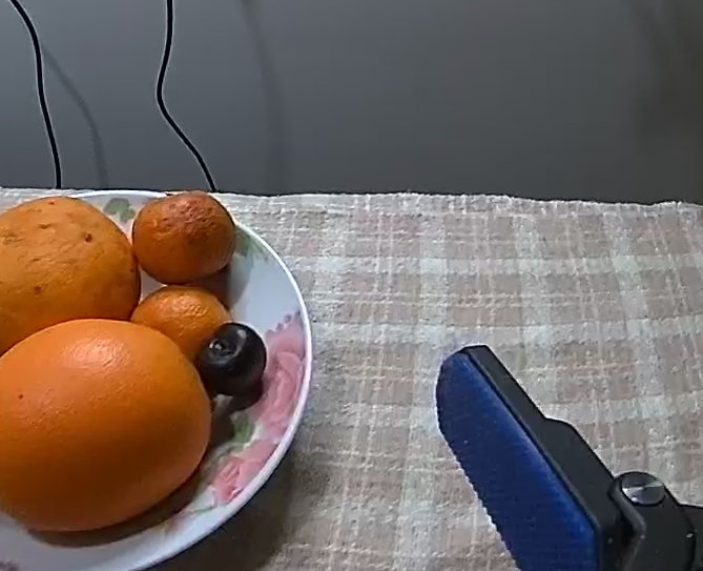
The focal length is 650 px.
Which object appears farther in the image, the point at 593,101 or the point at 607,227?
the point at 593,101

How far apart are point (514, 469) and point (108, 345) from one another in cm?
12.5

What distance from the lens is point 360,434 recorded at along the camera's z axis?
0.235 m

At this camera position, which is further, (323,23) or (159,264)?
(323,23)

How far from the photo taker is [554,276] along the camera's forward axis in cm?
28.7

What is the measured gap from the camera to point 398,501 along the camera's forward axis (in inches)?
8.57

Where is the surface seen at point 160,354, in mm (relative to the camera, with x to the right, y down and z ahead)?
(-55, 21, 183)

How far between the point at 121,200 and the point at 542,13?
12.75 inches

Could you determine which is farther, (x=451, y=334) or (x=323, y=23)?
(x=323, y=23)

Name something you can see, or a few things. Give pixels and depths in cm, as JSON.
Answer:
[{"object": "plate", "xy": [291, 329], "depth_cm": 22.7}]

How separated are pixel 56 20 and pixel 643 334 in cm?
45.3

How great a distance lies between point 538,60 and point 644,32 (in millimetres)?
90

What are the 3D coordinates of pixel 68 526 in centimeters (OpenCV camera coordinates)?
(-7.5, 7.3, 16.5)

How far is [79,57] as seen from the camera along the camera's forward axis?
1.495 feet

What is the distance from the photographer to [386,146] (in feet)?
1.670

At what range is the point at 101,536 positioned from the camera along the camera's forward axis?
17.8cm

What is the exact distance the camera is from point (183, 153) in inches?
20.59

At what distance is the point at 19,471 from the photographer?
0.155 metres
